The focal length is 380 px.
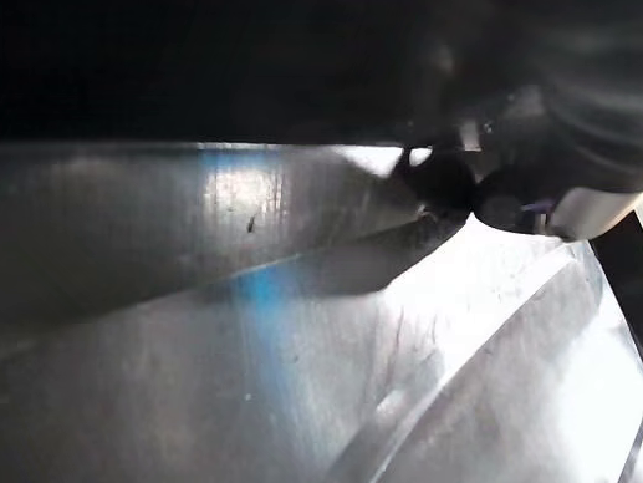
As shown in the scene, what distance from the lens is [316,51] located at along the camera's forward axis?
57 mm

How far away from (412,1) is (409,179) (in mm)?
63

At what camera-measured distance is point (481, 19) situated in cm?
5.7

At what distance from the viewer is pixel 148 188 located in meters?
0.064

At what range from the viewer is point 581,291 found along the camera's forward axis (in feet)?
0.511

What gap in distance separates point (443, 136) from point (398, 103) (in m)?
0.022

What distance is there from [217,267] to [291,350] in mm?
26

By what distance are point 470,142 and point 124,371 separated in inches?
3.93

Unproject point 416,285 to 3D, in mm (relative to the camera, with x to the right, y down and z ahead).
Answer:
(26, 12, 102)

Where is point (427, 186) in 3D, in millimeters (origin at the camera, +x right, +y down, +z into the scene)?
(32, -17, 111)

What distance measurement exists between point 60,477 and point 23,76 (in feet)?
0.204

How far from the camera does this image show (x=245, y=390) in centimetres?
7.8

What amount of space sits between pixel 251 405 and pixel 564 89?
0.087 m

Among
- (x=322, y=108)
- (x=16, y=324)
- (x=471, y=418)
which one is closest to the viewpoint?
(x=16, y=324)

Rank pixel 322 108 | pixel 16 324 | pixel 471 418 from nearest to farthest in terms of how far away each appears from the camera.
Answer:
pixel 16 324, pixel 322 108, pixel 471 418

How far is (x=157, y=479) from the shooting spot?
71 mm

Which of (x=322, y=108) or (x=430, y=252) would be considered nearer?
(x=322, y=108)

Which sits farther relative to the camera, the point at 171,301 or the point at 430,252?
the point at 430,252

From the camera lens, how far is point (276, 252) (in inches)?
3.40

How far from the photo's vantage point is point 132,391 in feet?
0.208

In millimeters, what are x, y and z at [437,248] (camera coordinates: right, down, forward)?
(34, 2, 107)

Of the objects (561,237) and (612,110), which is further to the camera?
(561,237)

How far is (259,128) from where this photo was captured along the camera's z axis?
0.236ft
